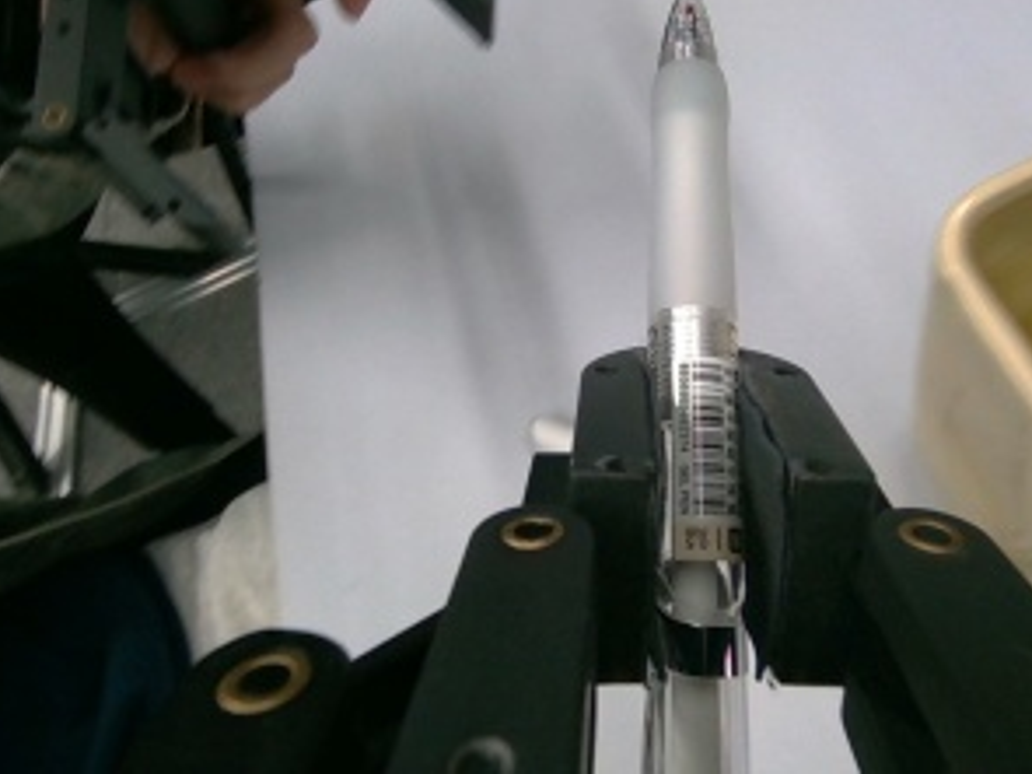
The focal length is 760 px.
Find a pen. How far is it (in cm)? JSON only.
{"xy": [697, 684], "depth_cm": 8.4}
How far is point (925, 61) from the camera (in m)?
0.315
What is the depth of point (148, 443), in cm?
56.0
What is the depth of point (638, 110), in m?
0.351
